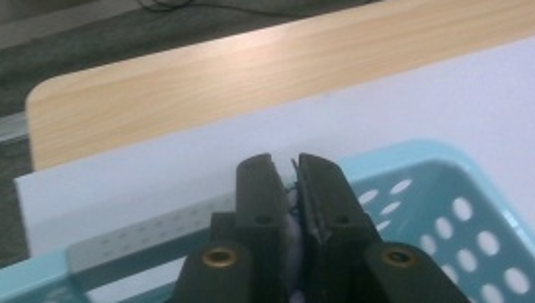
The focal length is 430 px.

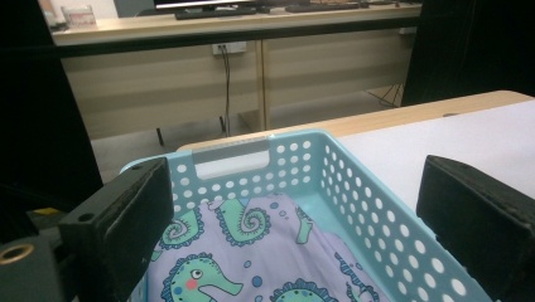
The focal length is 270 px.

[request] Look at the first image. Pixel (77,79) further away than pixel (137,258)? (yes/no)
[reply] yes
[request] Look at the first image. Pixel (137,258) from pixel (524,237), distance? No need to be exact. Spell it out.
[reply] one hundred twenty-eight millimetres
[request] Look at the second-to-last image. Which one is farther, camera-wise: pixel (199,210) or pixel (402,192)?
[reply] pixel (402,192)
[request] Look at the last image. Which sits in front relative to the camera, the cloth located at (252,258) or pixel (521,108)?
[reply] the cloth located at (252,258)
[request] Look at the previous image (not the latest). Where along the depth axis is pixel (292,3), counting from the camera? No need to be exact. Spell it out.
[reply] one thousand four hundred sixty millimetres
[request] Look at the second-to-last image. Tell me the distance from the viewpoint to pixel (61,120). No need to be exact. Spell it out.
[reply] two hundred eighty-eight millimetres
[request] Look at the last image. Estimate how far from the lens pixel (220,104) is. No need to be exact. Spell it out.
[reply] one thousand four hundred sixty-eight millimetres
